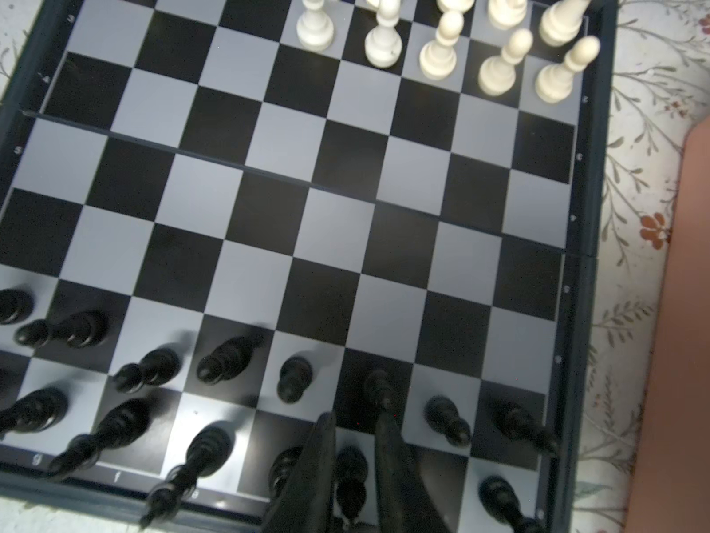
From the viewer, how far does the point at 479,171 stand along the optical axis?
0.418ft

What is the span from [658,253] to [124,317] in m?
0.245

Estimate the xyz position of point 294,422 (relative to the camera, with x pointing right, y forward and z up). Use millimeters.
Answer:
(-22, 112, -54)

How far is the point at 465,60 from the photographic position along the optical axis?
5.23 inches

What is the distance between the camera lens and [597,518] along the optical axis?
0.135 m

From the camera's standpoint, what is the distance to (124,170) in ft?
0.386

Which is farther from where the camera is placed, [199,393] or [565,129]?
[565,129]

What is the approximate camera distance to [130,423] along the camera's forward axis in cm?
10.3

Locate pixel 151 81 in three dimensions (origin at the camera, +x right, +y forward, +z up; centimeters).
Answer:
(-8.4, 12.3, 7.2)

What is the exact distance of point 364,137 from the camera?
0.412ft

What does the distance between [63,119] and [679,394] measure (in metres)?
0.275

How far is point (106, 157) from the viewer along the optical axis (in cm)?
11.8

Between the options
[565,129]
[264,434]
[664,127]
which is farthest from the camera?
[664,127]

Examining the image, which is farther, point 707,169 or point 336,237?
point 707,169

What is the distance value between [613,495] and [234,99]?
0.767 ft

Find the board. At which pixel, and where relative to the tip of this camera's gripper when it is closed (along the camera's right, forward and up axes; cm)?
[343,221], offset (-0.5, 2.5, 6.5)

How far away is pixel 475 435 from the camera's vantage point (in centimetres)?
11.6
